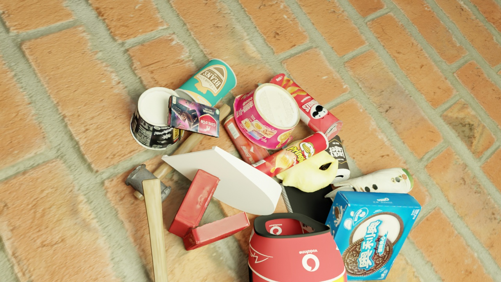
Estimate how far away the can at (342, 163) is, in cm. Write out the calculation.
Opposite edges: (334, 137), (341, 181)
Physical size across the view ≈ 12.5 cm
Size in the image = √((341 - 334)² + (181 - 137)²) = 45 px
Focal length ≈ 360 px
Depth = focal length × physical size / size in the image = 360 × 12.5 / 45 = 100.0 cm
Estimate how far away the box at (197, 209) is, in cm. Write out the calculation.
Opposite edges: (198, 169), (244, 228)
Physical size across the view ≈ 16.5 cm
Size in the image = √((244 - 198)² + (228 - 169)²) = 75 px
Depth = focal length × physical size / size in the image = 360 × 16.5 / 75 = 79.2 cm
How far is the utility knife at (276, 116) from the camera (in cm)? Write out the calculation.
Opposite edges: (265, 83), (280, 147)
Physical size across the view ≈ 18.4 cm
Size in the image = √((280 - 265)² + (147 - 83)²) = 66 px
Depth = focal length × physical size / size in the image = 360 × 18.4 / 66 = 100.4 cm
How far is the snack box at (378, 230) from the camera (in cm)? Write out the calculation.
Opposite edges: (324, 222), (414, 222)
Physical size across the view ≈ 21.3 cm
Size in the image = 414 - 324 = 90 px
Depth = focal length × physical size / size in the image = 360 × 21.3 / 90 = 85.2 cm
